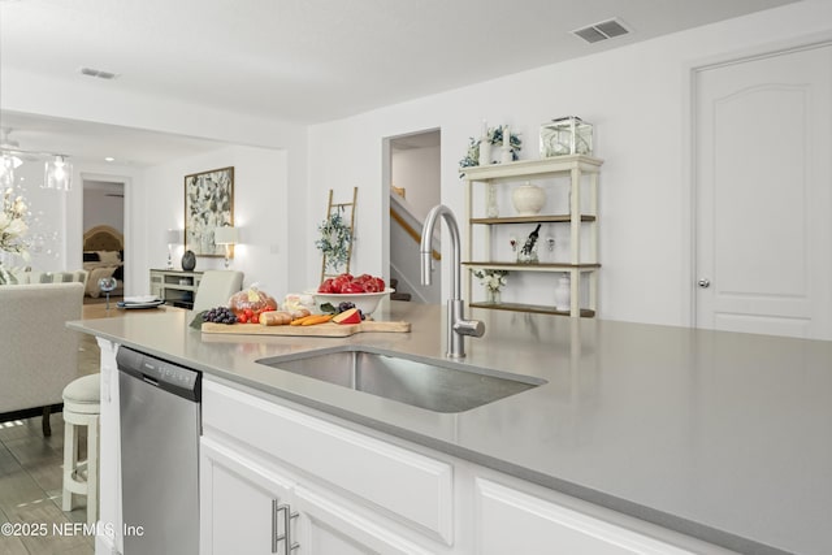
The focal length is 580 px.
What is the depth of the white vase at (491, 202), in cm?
453.5
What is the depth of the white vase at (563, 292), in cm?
401.6
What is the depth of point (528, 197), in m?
4.18
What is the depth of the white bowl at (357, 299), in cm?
202.1
